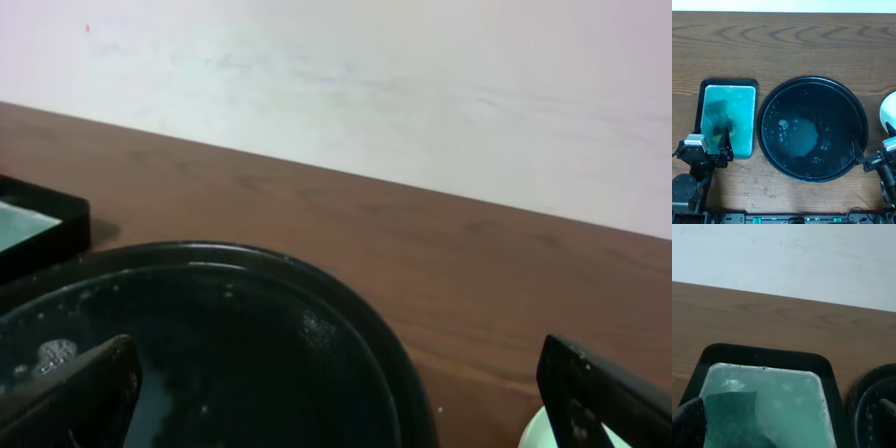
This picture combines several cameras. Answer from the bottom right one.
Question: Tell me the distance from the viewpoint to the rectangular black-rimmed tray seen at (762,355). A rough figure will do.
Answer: 0.33 m.

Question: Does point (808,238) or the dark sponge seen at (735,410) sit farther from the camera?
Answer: Point (808,238).

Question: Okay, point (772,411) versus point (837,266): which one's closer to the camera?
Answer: Point (772,411).

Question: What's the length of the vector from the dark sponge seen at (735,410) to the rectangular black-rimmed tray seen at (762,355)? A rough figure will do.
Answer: 0.11 m.

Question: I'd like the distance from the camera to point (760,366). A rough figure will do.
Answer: 0.34 m.

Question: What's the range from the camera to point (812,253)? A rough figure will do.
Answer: 0.55 m.

